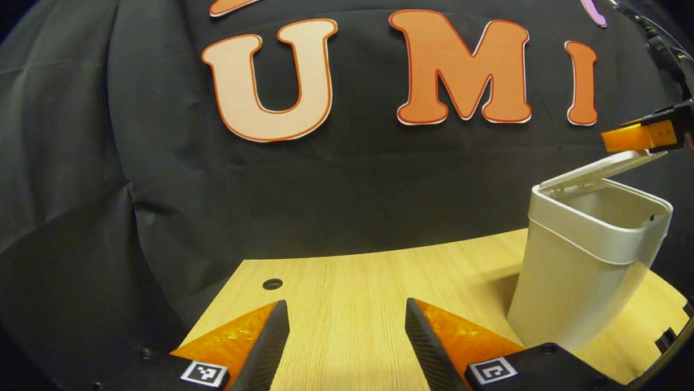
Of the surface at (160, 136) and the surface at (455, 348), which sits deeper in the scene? The surface at (160, 136) sits farther back.
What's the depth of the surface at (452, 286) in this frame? Roughly 50.9 cm from the viewpoint.
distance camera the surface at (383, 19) The surface at (383, 19) sits about 41.7 cm away.
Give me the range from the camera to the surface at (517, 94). Its depth is about 47.0 cm.
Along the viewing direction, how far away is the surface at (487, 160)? That's 55.2 cm.
